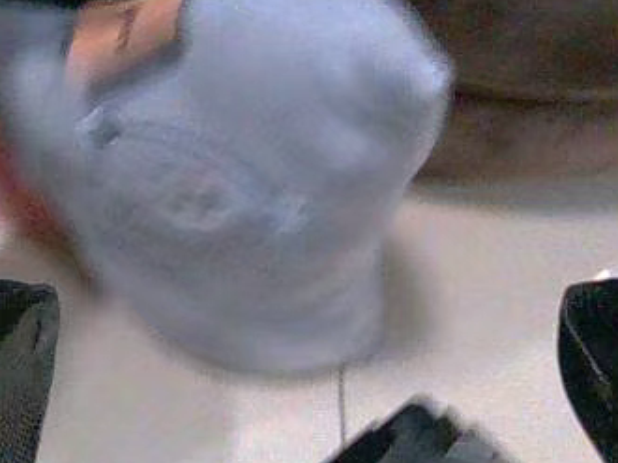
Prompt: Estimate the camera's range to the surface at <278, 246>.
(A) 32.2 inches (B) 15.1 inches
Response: B

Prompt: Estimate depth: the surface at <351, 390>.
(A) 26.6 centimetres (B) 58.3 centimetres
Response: B

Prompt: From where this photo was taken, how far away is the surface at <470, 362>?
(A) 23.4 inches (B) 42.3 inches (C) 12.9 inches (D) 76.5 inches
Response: A

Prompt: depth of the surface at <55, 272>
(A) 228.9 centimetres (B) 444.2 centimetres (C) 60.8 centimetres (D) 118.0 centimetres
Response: C

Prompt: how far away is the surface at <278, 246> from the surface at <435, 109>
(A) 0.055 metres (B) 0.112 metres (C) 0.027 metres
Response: B

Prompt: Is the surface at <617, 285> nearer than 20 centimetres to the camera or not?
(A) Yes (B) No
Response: A

